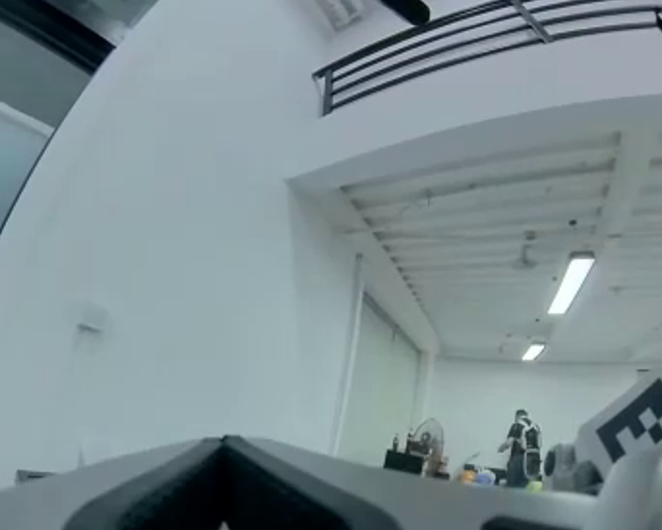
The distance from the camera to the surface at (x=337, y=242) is 223.5 centimetres.
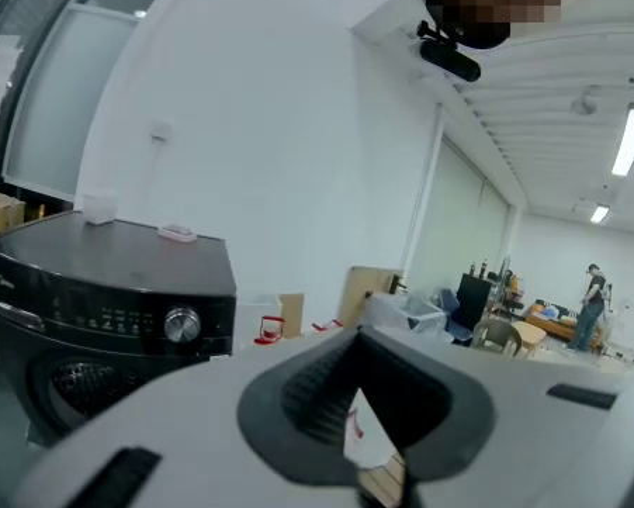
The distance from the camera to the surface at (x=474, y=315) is 196.4 centimetres.
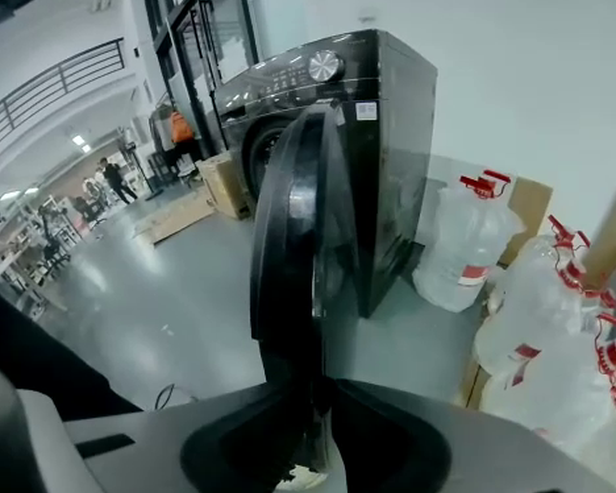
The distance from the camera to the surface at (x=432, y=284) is 67.0 centimetres.
